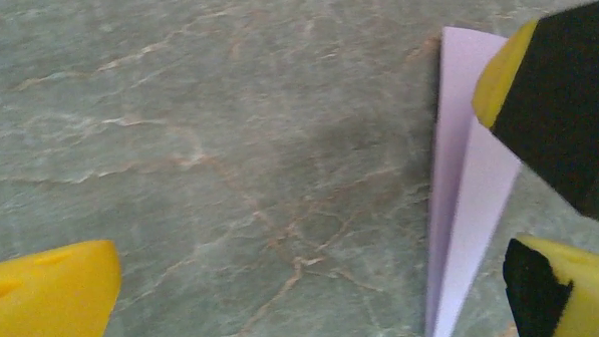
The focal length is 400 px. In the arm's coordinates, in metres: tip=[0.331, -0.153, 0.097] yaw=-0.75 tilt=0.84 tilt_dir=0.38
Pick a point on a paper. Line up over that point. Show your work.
Paper: at (474, 167)
Spot straight below the gripper: (225, 247)
Gap right in the image ≈ 0.143 m
Gap up in the image ≈ 0.040 m
Image right, in the arm's axes = (cos(yaw), sin(yaw)) = (cos(-0.75), sin(-0.75)) = (0.732, -0.682)
Image up, in the arm's axes = (-sin(yaw), cos(yaw)) = (0.682, 0.732)
Move = gap right · image right + gap up · image up = 0.143 · (0.732, -0.682) + 0.040 · (0.682, 0.732) = (0.132, -0.068) m
New position = tip + move = (0.331, -0.153) + (0.132, -0.068) = (0.463, -0.221) m
Length of the move = √(0.132² + (-0.068)²) = 0.148 m
Already lined up (within 0.02 m)? 0.148 ≥ 0.02, so no
